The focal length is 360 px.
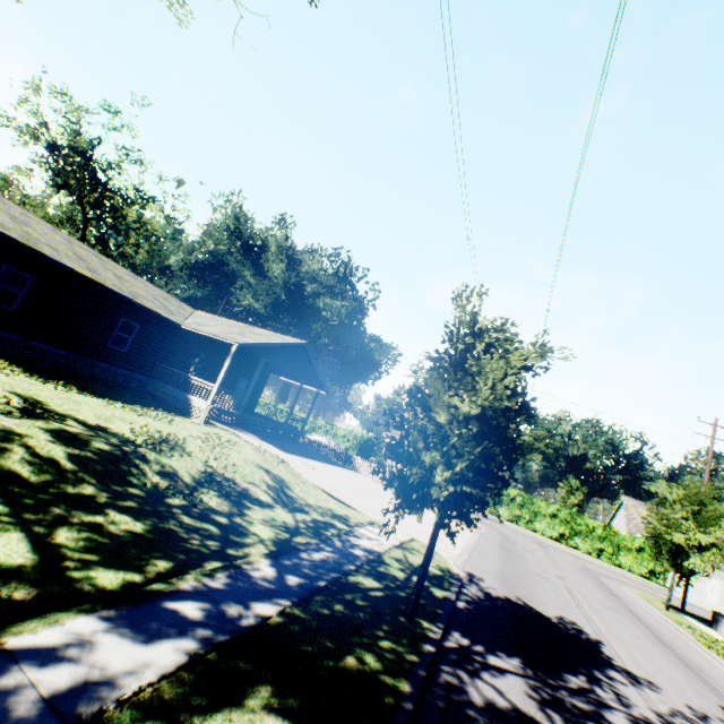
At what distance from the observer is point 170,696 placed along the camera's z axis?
3.30m

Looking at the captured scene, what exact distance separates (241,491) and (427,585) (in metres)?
5.55

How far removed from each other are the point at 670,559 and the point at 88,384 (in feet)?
103

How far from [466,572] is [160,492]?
9565mm

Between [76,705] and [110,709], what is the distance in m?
0.26

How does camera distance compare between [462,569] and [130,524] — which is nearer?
[130,524]

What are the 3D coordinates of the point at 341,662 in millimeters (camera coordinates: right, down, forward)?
(-272, 3902, 4703)

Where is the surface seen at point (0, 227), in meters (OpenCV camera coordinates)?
(-13.03, -4.83, 13.05)

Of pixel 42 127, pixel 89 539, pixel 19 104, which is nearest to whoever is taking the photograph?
pixel 89 539

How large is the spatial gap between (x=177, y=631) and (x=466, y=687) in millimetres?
4311

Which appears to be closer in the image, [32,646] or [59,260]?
[32,646]

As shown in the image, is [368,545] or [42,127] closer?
[368,545]

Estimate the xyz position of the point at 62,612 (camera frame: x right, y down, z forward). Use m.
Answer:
(-3.12, 2.61, 3.77)

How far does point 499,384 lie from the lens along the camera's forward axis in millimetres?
6395

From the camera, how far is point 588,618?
1201cm

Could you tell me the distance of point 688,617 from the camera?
20.0 meters

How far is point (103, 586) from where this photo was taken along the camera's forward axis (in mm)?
4562

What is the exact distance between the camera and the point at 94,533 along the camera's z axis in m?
5.59

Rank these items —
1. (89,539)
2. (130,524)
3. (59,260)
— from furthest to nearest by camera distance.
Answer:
1. (59,260)
2. (130,524)
3. (89,539)

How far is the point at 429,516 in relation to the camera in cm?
2078

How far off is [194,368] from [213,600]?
31.5m

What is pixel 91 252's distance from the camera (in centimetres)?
2000

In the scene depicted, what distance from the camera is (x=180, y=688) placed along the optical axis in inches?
135
